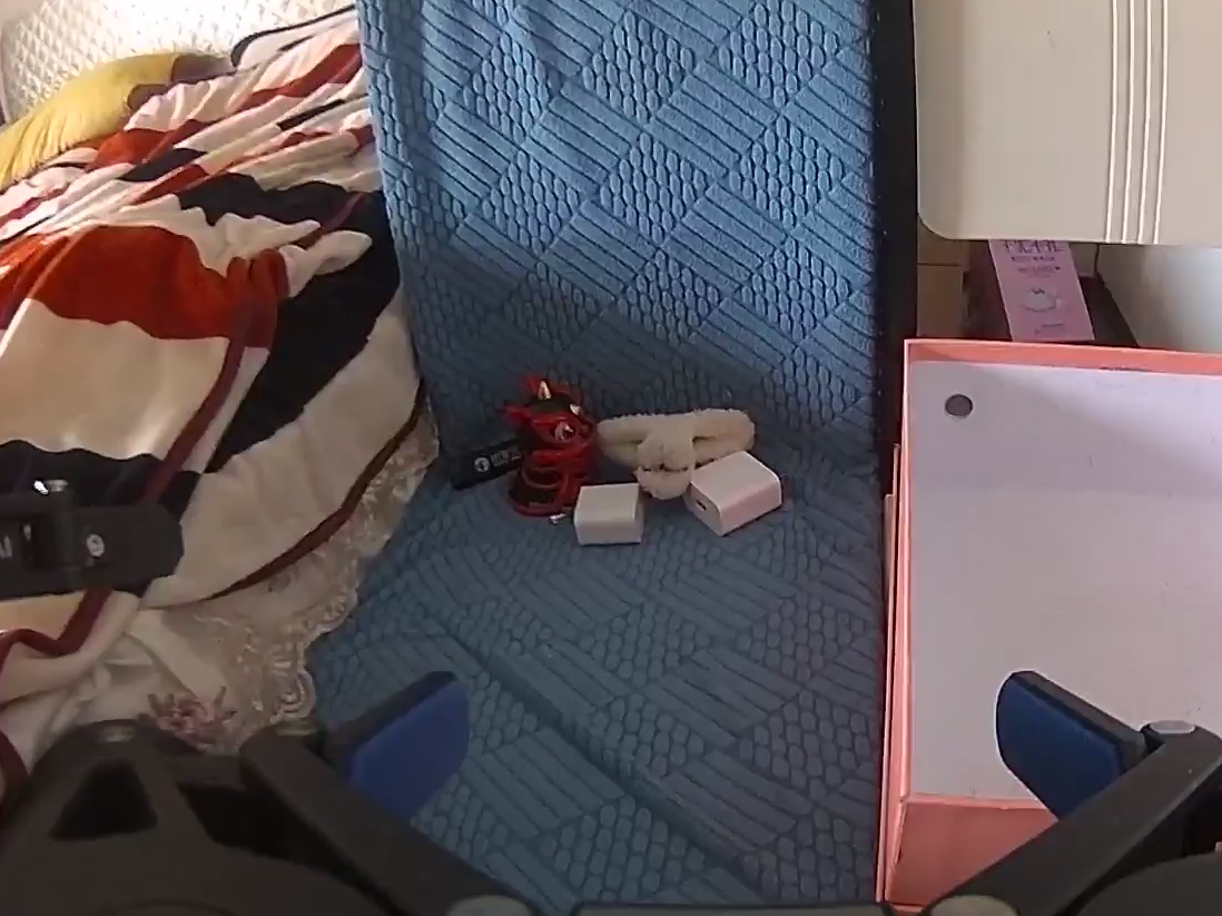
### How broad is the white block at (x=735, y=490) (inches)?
2.4 inches

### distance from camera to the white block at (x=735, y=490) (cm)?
55.4 centimetres

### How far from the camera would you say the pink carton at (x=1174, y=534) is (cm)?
50.9 centimetres

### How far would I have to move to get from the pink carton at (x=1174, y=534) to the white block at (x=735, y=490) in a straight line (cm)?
30.6 centimetres

